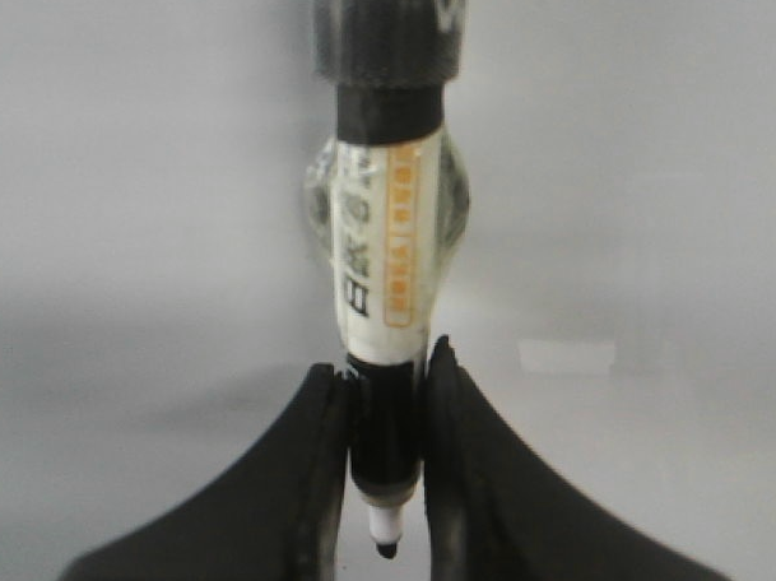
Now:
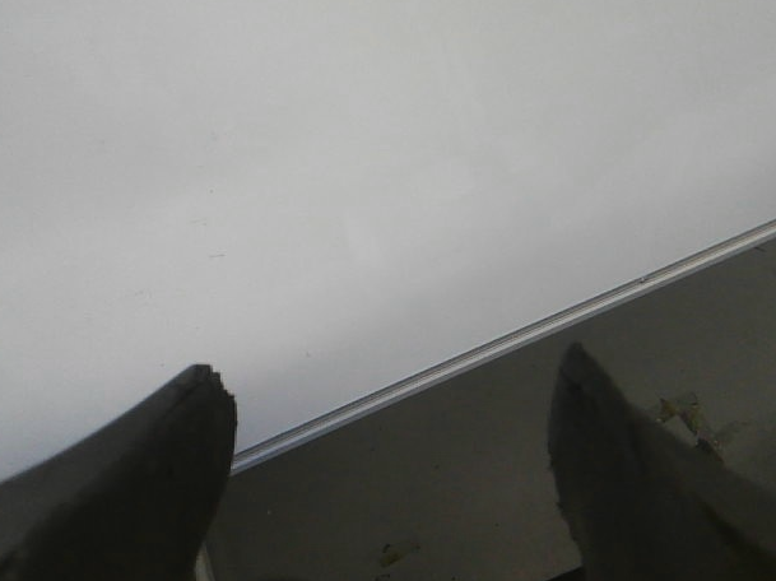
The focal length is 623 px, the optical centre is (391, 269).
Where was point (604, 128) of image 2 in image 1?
out of view
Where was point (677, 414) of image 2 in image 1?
out of view
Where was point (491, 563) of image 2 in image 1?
out of view
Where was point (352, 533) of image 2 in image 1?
out of view
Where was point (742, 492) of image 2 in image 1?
on the gripper
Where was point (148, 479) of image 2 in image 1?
on the gripper
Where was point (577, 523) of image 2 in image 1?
on the gripper
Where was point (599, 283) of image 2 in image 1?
out of view
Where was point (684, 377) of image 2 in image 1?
out of view
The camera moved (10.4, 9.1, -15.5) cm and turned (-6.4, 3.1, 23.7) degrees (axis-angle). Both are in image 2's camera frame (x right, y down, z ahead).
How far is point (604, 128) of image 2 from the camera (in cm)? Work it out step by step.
Match in image 1: out of view, so can't triangulate
Depth by eye ≈ 37.9 cm
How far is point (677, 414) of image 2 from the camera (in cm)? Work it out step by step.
Match in image 1: out of view, so can't triangulate
Depth by eye ≈ 109.0 cm
